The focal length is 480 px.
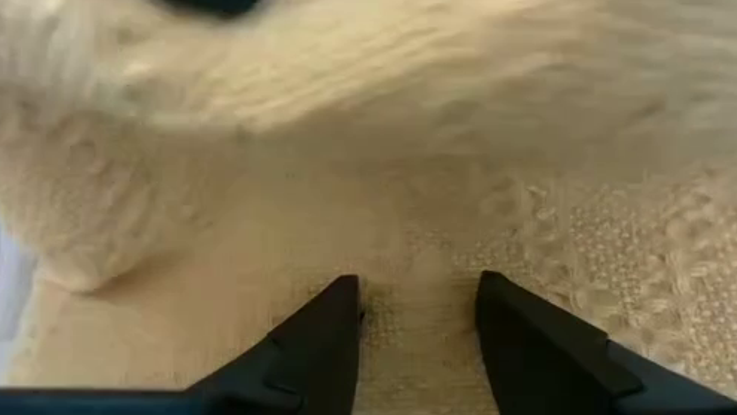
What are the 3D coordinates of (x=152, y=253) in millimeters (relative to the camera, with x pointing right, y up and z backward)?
(-52, -11, -114)

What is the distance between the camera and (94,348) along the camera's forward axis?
0.353ft

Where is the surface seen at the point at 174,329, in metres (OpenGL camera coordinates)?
(-0.044, -0.028, -0.108)

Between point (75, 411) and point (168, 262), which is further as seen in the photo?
point (168, 262)

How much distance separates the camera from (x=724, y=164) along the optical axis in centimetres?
11.4

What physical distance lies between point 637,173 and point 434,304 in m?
0.06

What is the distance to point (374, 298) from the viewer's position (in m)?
0.11

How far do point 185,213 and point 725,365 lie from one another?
0.399 feet

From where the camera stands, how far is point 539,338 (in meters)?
0.07

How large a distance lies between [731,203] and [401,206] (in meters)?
0.07

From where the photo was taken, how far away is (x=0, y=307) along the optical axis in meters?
0.11

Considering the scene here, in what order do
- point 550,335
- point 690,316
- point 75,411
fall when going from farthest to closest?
point 690,316 > point 550,335 > point 75,411

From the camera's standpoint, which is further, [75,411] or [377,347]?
[377,347]

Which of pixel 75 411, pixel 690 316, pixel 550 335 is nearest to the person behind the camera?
pixel 75 411

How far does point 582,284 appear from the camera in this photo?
0.347ft

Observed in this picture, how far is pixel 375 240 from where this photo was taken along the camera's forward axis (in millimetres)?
113

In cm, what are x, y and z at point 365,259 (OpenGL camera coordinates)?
(-0.1, -1.2, -11.1)

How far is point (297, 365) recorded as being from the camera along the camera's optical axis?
0.07 metres

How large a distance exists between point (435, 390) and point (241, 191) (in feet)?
0.21

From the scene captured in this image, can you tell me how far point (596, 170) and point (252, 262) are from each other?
0.08m

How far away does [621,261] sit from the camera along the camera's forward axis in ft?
0.35

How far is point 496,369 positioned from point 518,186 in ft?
0.15
